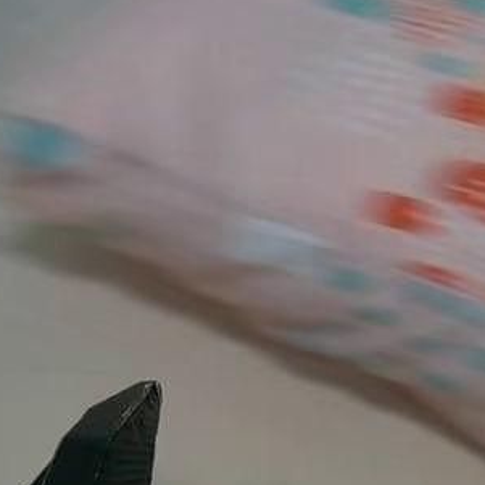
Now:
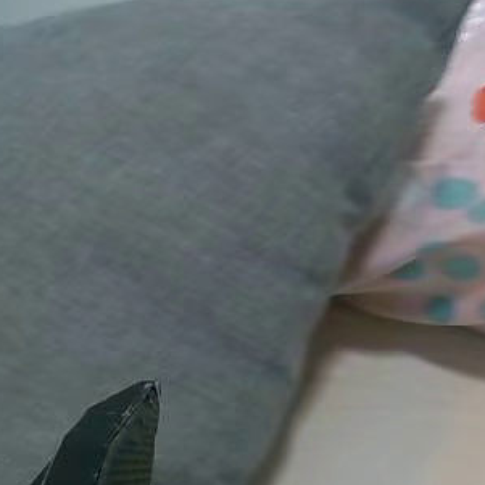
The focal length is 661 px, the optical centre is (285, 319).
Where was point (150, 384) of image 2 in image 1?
on the gripper
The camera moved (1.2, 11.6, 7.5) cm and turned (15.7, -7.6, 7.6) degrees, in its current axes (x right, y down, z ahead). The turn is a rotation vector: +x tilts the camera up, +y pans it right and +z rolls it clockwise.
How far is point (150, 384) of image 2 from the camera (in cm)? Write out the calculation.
Same point in image 1: it moves with the camera, so can't triangulate
Depth by eye ≈ 10.9 cm
